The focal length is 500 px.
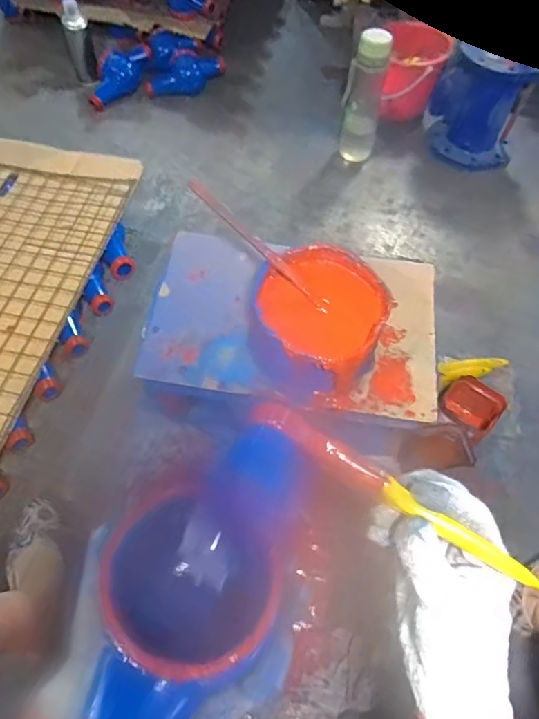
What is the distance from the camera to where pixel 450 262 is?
1062 millimetres

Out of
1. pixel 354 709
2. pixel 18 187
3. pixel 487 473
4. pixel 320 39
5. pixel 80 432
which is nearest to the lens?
pixel 354 709

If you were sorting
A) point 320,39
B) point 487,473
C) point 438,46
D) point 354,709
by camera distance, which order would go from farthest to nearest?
1. point 320,39
2. point 438,46
3. point 487,473
4. point 354,709

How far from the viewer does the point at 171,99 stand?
4.262 ft

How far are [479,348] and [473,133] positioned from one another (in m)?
0.54

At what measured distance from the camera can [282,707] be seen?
25.87 inches

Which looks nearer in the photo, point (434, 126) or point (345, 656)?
point (345, 656)

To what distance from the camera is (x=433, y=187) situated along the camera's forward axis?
1.17m

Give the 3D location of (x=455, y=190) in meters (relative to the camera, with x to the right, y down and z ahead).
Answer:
(0.430, -0.390, 1.153)

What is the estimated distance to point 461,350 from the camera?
3.150 feet

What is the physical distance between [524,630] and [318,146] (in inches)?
42.03

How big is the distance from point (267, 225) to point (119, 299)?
36.6cm

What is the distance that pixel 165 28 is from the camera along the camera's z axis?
1302 mm

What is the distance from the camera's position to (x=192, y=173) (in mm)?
1169

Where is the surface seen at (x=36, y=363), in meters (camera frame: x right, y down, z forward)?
(-0.373, 0.006, 0.801)

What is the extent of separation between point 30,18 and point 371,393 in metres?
1.41

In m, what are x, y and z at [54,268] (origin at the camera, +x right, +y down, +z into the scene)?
(-0.381, -0.162, 0.888)

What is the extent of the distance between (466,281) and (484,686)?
2.847 feet

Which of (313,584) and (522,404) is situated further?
(522,404)

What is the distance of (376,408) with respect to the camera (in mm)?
613

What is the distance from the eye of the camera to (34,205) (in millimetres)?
957

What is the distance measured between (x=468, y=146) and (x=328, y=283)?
77.7cm
